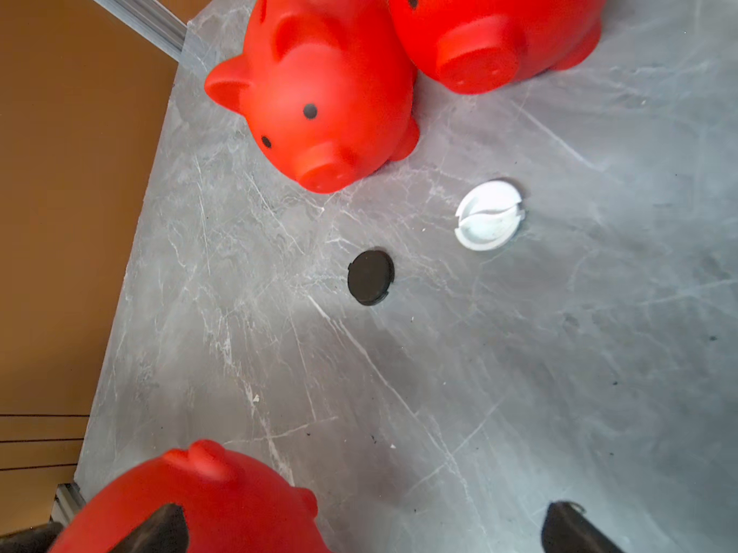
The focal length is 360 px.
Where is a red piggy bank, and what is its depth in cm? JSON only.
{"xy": [319, 82], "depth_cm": 18.0}
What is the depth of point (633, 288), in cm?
15.3
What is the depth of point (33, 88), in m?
0.51
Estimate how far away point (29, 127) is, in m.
0.51
